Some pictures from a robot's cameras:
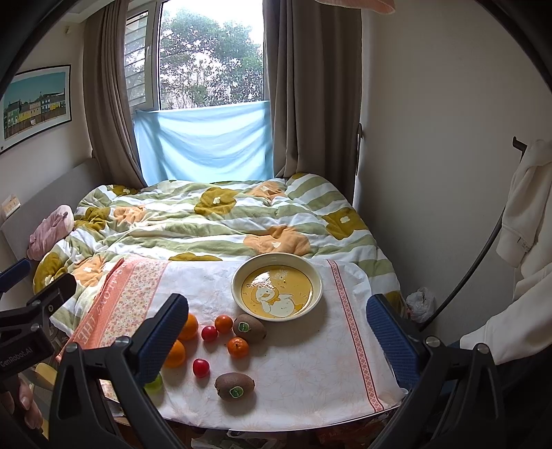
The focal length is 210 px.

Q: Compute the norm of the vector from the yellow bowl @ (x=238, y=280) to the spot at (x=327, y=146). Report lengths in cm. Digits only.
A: 122
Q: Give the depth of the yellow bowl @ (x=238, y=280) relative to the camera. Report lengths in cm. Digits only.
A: 47
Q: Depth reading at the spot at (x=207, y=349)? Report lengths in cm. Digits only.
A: 35
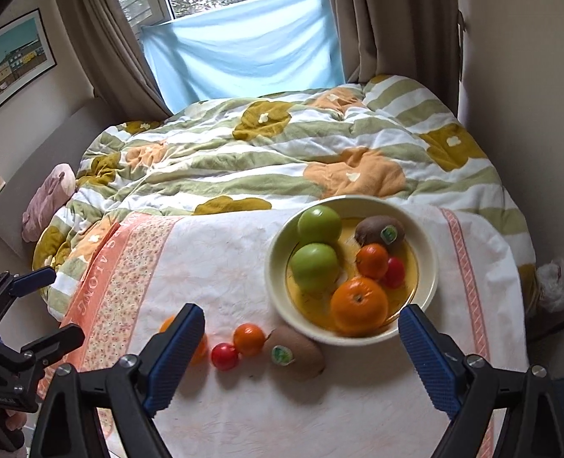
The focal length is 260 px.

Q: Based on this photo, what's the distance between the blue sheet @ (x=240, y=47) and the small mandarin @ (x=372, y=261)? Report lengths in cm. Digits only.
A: 147
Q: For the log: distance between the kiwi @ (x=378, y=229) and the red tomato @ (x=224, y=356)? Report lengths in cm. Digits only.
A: 22
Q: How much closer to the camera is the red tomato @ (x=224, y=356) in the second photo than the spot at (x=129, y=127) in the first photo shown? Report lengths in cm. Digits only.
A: 96
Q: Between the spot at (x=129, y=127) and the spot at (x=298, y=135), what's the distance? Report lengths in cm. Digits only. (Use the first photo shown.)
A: 132
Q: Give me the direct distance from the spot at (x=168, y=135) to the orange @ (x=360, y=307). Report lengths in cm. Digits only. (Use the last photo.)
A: 124
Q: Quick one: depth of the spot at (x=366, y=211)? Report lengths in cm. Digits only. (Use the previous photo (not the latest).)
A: 135
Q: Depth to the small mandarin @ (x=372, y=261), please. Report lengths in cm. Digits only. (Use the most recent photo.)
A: 25
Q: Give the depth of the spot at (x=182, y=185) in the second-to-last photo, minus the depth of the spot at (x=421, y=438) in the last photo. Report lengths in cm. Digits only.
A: 114
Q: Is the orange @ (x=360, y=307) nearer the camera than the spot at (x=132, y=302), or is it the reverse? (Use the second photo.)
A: orange @ (x=360, y=307)
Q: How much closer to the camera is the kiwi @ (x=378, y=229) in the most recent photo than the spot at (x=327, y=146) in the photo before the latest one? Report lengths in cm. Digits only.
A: 107
